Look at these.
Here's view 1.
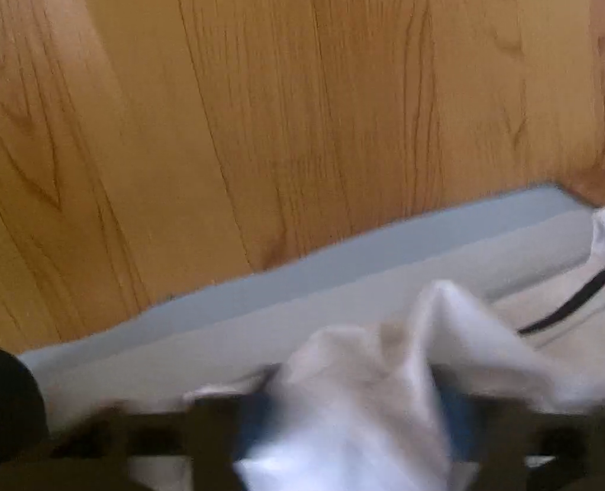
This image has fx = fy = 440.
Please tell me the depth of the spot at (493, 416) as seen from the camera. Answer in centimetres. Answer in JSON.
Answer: {"result_cm": 8}
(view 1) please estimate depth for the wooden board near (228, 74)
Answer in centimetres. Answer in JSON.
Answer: {"result_cm": 29}
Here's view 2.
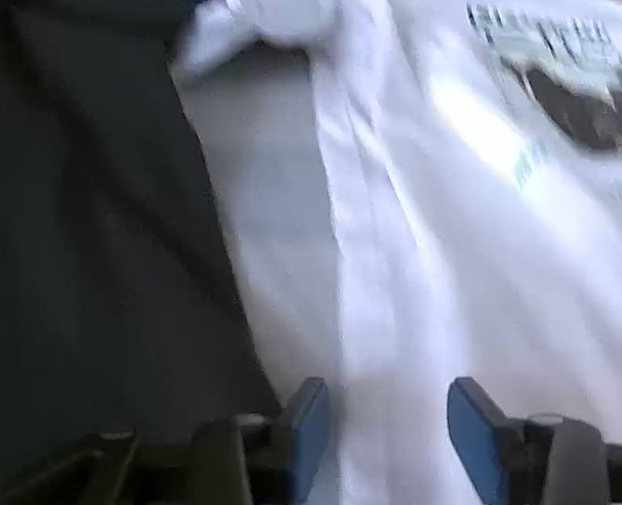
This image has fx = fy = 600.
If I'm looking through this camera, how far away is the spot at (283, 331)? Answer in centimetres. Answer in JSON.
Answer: {"result_cm": 20}
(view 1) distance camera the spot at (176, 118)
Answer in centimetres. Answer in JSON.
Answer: {"result_cm": 29}
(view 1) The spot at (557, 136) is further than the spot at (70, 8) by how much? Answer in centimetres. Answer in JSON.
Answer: {"result_cm": 14}
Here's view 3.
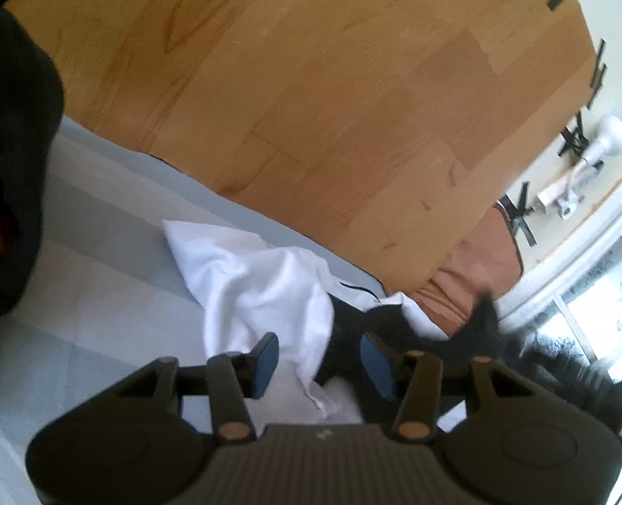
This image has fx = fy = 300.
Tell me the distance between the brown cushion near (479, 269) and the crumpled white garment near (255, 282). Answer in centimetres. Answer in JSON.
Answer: {"result_cm": 51}
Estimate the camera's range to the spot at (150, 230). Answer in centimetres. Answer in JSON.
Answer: {"result_cm": 21}
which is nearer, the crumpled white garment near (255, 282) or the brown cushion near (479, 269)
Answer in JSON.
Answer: {"result": "crumpled white garment"}
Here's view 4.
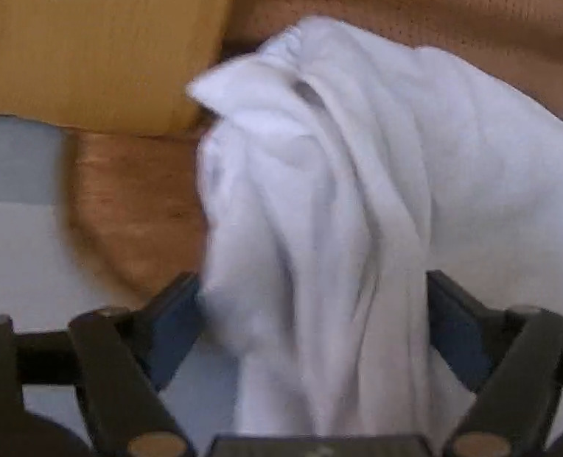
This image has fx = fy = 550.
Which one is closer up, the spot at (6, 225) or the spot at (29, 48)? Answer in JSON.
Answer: {"result": "spot at (6, 225)"}
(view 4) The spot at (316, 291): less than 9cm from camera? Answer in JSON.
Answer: {"result": false}
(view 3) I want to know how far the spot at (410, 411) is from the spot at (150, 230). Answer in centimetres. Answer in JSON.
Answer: {"result_cm": 22}
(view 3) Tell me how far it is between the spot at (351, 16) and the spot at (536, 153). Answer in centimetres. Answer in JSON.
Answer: {"result_cm": 37}
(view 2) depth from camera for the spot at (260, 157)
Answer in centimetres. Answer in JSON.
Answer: {"result_cm": 27}
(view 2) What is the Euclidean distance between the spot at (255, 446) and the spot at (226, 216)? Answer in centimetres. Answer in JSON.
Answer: {"result_cm": 15}
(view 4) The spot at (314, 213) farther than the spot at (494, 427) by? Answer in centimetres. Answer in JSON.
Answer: {"result_cm": 7}
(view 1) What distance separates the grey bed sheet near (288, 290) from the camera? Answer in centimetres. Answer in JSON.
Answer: {"result_cm": 33}
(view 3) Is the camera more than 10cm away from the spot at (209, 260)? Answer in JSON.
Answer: {"result": true}
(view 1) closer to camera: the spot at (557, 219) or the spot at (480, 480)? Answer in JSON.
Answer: {"result": "spot at (480, 480)"}
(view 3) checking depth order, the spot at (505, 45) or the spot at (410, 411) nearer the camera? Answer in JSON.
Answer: {"result": "spot at (410, 411)"}
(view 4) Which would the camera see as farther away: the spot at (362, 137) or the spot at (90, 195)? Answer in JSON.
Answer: {"result": "spot at (90, 195)"}
